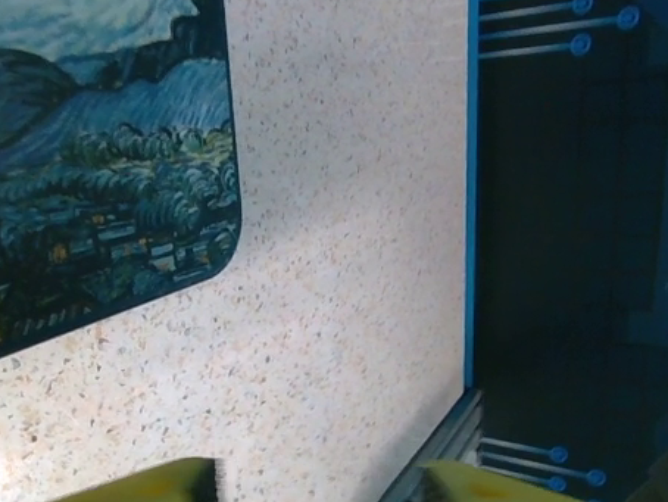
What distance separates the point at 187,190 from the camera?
12.4cm

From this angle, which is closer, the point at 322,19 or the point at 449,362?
the point at 322,19

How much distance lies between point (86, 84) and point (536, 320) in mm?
593

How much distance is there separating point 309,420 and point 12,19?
0.275 m

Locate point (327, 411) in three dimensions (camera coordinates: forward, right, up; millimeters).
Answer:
(343, -4, -97)

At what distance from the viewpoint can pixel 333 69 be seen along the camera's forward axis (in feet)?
1.081

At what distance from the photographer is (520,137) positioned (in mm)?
605

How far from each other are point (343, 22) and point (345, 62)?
0.072 ft

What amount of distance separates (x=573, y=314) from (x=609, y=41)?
26.7 cm

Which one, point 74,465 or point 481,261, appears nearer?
point 74,465

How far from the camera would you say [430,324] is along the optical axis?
501 mm

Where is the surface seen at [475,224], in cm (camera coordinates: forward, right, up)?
(63.6, 15.5, 2.8)

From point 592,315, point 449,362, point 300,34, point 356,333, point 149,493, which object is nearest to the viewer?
point 149,493

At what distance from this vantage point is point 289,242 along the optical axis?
0.298m

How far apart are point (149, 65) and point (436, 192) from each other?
0.400 meters

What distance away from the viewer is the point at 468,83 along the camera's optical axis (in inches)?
22.75

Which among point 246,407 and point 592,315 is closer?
point 246,407

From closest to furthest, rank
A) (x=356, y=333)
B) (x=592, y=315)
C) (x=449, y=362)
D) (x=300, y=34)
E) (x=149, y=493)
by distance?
1. (x=149, y=493)
2. (x=300, y=34)
3. (x=356, y=333)
4. (x=449, y=362)
5. (x=592, y=315)

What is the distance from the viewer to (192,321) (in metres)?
0.236

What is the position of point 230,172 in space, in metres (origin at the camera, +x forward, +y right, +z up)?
(0.137, -0.025, 0.019)

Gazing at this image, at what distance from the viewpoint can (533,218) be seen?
609mm

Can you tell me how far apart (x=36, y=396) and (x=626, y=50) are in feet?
1.878

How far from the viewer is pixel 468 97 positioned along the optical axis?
1.897 ft
